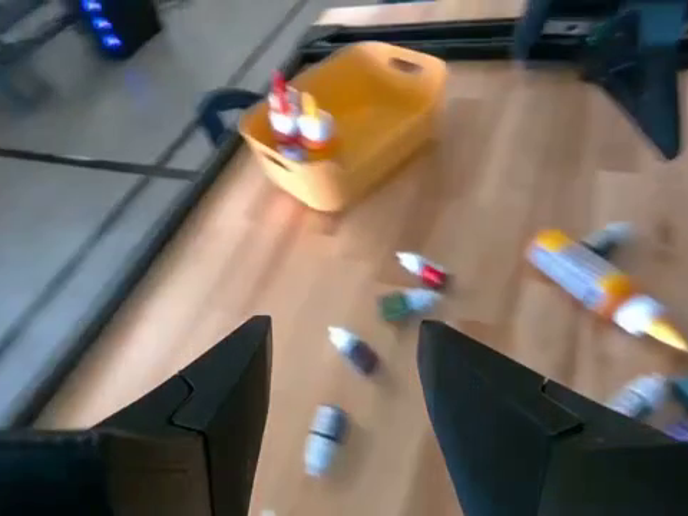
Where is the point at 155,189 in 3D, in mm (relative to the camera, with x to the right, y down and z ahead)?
(-853, -308, 2042)

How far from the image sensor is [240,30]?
2988 mm

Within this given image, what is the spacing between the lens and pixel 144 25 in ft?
10.175

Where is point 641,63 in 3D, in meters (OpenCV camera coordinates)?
(0.159, -0.104, 0.259)

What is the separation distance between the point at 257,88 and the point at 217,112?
1968 mm

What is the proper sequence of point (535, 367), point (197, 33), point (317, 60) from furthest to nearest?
point (197, 33) → point (317, 60) → point (535, 367)

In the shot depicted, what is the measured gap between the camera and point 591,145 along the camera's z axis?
48.5 cm

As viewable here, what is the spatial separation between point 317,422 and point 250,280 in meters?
0.165

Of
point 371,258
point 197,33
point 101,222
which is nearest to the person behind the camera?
point 371,258

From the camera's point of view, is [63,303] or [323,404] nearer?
[323,404]

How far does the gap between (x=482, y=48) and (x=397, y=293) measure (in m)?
0.393

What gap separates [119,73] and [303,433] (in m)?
3.264

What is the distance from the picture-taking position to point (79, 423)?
0.382 metres

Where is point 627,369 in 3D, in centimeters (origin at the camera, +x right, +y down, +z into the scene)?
(19.5, 7.7, 33.2)

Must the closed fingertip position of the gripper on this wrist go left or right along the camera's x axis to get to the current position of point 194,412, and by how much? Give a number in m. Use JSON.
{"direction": "left", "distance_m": 0.022}

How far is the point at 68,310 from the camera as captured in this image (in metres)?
1.656

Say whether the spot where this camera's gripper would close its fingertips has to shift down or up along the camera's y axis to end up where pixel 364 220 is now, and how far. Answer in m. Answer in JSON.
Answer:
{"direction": "up", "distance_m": 0.059}

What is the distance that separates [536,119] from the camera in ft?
1.729

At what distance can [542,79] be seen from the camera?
57.6cm

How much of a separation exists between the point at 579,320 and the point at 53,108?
3.333m

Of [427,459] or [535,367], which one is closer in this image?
[427,459]

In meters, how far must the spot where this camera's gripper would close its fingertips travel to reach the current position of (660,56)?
0.243

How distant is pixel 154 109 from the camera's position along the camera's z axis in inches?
99.79

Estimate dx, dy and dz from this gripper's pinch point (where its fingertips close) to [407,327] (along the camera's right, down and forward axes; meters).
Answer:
(0.049, 0.037, 0.277)

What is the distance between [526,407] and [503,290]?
34.1cm

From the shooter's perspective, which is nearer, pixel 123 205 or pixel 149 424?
pixel 149 424

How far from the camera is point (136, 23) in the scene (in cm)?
305.9
